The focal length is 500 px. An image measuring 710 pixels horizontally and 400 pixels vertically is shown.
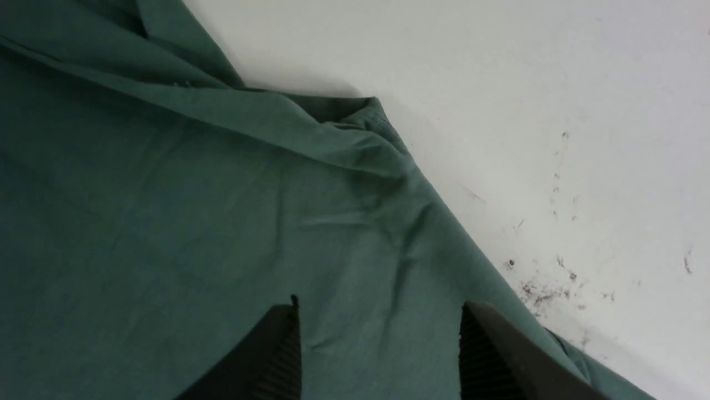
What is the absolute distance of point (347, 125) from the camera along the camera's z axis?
0.824 ft

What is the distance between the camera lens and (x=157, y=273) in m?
0.242

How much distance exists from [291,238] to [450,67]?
123 mm

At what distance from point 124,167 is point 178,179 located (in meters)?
0.026

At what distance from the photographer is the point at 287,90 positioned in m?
0.258

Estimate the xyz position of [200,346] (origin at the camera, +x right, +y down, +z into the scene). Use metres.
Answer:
(-0.080, 0.066, 0.244)

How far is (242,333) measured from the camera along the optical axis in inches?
9.68

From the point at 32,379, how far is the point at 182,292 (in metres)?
0.079

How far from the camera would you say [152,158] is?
247mm

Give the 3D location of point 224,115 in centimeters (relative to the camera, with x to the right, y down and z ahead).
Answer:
(-6.9, -4.6, 24.7)

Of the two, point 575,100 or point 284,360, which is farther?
point 575,100

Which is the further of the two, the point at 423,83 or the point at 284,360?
the point at 423,83

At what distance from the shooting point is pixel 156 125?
24.9cm

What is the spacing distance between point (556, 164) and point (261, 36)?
0.169m

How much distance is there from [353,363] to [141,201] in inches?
5.12

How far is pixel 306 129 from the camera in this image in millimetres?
246

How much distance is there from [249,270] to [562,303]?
0.163 metres

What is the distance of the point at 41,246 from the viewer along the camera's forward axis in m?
0.239

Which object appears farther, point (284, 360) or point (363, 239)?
point (363, 239)

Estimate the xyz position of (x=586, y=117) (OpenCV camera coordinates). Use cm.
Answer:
(12.0, -5.0, 27.5)

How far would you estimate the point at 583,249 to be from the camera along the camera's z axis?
270 mm
